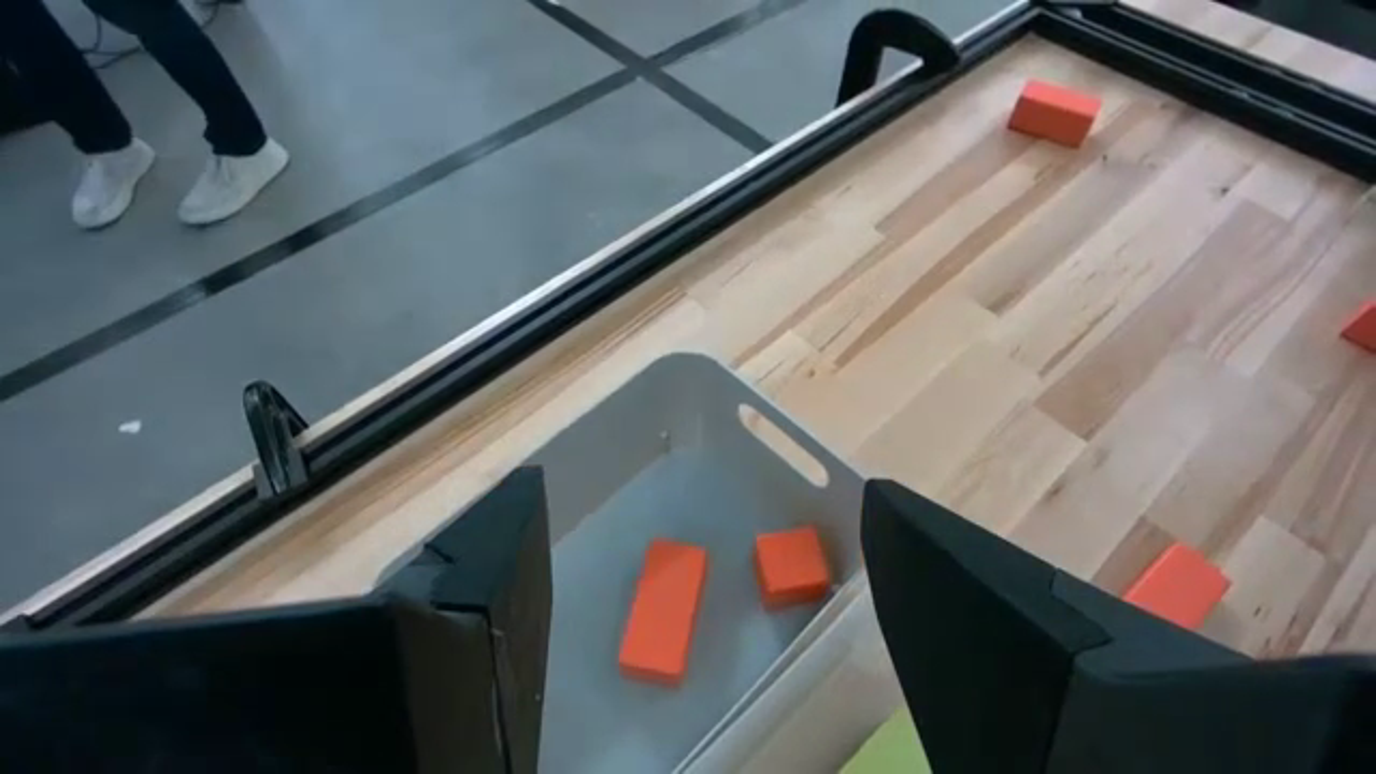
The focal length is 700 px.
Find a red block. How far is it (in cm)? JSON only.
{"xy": [1054, 110], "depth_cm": 55.6}
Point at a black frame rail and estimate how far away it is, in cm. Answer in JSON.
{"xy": [1297, 110], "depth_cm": 57.1}
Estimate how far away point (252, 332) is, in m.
1.589
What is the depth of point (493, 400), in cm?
42.5
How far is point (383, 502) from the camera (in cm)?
38.7
